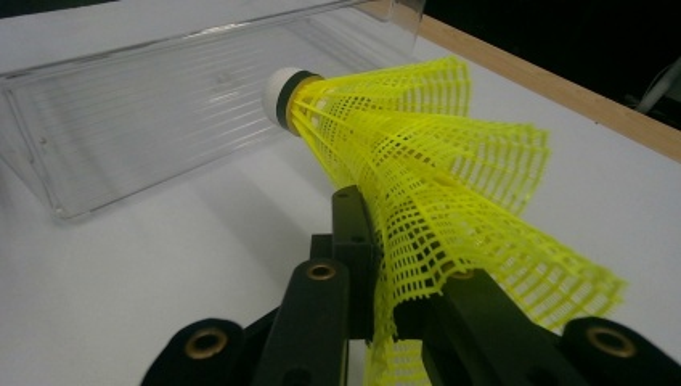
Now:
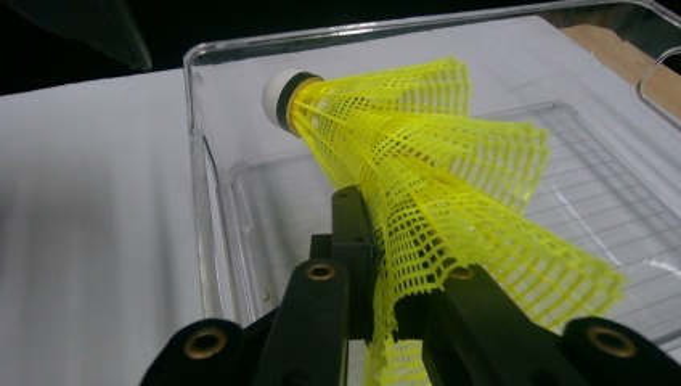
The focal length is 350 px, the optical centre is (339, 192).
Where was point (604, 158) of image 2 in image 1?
[328, 40]
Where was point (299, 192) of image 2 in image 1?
[79, 88]
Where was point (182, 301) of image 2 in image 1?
out of view
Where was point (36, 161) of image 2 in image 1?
out of view
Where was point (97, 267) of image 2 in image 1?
out of view
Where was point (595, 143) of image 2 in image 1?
[322, 34]
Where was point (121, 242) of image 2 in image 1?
out of view
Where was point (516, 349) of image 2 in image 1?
on the gripper
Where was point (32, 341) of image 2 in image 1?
out of view
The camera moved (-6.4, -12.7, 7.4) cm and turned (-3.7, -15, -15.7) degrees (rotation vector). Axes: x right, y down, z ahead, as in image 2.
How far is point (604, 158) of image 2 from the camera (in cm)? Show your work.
Same point in image 1: (328, 40)
Lens distortion: small
Without the rotation = (328, 40) rotated by (3.7, 15, 15.7) degrees = (470, 21)
Disparity in y = 21 - 158 = -137 px
Pixels from centre = 21 - 192 = -171 px
Depth = (focal length × move down - pixels from centre × move ahead) / disparity = (350 × (-12.7) - (-171) × 7.4) / (-137) = (-4445 - (-1265.4)) / (-137) = -3179.6 / (-137) = 23.2 cm
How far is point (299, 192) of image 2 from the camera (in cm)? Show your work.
Same point in image 1: (79, 88)
Lens distortion: small
Without the rotation = (79, 88) rotated by (3.7, 15, 15.7) degrees = (230, 30)
Disparity in y = 30 - 192 = -162 px
Pixels from centre = 30 - 192 = -162 px
Depth = (focal length × move down - pixels from centre × move ahead) / disparity = (350 × (-12.7) - (-162) × 7.4) / (-162) = (-4445 - (-1198.8)) / (-162) = -3246.2 / (-162) = 20.0 cm
